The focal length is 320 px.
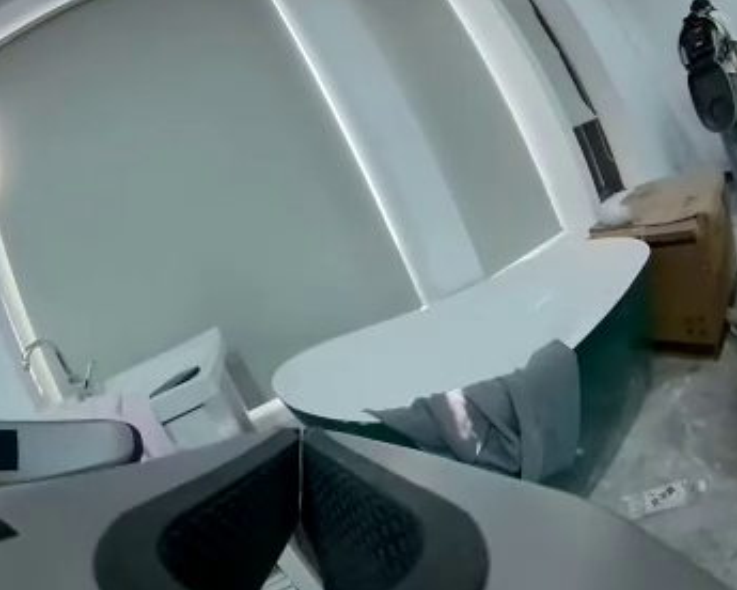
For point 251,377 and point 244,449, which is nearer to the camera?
point 244,449

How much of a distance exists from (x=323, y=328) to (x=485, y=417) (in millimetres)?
873

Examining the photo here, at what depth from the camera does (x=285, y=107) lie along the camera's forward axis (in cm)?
115.9

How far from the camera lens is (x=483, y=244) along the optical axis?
4.860 feet

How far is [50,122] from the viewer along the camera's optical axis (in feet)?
2.568

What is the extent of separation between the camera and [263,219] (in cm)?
114.0

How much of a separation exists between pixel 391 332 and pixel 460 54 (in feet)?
4.840

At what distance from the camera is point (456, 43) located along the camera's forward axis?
143.7 centimetres

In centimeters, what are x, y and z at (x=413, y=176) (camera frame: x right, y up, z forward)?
(17.8, 44.6, 118.6)

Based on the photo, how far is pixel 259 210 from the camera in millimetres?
1133

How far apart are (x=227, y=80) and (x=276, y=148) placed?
0.371 meters

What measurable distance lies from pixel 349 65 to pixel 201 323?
1.151 metres

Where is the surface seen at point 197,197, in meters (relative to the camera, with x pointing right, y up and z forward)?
(-0.621, 0.359, 1.040)

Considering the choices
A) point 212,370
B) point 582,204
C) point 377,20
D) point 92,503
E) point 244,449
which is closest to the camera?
point 92,503

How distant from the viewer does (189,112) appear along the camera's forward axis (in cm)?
101.1

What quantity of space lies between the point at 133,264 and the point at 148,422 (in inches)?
29.67

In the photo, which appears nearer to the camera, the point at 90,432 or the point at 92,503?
the point at 92,503

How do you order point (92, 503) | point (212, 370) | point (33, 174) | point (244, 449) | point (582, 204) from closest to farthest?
1. point (92, 503)
2. point (244, 449)
3. point (212, 370)
4. point (33, 174)
5. point (582, 204)

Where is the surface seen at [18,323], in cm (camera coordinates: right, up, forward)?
(-123.2, -12.8, 74.2)

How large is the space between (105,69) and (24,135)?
0.437 m

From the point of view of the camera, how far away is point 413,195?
118.7 cm

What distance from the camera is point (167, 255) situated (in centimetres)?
100.5

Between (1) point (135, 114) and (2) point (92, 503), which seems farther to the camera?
(1) point (135, 114)
